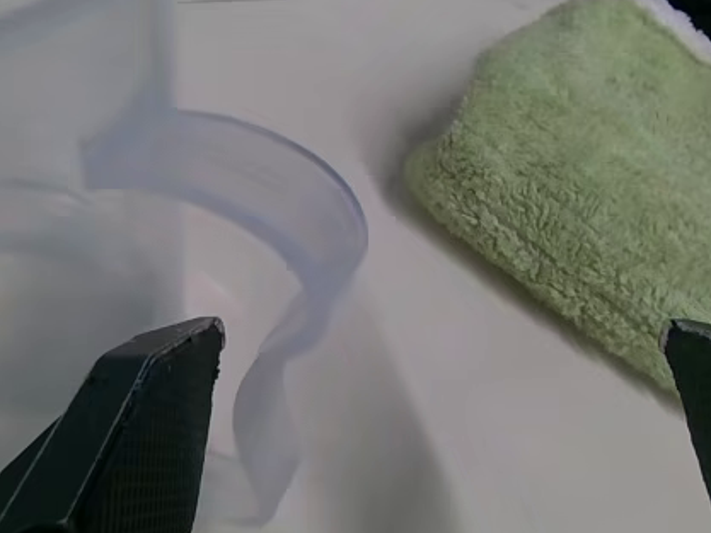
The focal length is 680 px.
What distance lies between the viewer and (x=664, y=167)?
202 mm

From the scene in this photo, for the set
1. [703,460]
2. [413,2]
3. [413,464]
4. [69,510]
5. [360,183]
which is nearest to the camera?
[69,510]

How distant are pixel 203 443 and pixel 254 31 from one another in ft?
0.72

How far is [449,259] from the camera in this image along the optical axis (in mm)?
200

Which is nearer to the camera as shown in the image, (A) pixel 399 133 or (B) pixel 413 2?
(A) pixel 399 133

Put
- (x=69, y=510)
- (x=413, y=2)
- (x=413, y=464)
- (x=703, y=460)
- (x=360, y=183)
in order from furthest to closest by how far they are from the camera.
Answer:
(x=413, y=2) > (x=360, y=183) > (x=413, y=464) > (x=703, y=460) > (x=69, y=510)

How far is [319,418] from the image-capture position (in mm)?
155

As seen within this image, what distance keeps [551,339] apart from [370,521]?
7.8 centimetres

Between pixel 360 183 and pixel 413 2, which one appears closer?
pixel 360 183

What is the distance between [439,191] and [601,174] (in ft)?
0.16

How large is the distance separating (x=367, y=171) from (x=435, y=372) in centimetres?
7.6

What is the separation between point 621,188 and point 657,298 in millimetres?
35

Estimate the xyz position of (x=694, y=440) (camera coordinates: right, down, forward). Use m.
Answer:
(0.046, 0.024, 0.090)

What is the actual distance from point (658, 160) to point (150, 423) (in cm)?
18.1

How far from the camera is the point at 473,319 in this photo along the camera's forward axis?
0.615ft

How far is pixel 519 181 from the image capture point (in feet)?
0.62

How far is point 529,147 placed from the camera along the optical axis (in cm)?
19.7

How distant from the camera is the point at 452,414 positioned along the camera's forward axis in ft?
0.54

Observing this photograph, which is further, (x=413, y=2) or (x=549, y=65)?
(x=413, y=2)

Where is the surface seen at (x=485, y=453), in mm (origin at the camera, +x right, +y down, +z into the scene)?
(31, 45, 158)

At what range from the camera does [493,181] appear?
188 mm

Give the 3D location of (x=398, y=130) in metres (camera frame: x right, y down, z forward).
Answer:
(0.015, -0.047, 0.237)

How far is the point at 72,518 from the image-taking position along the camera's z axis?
0.178 ft
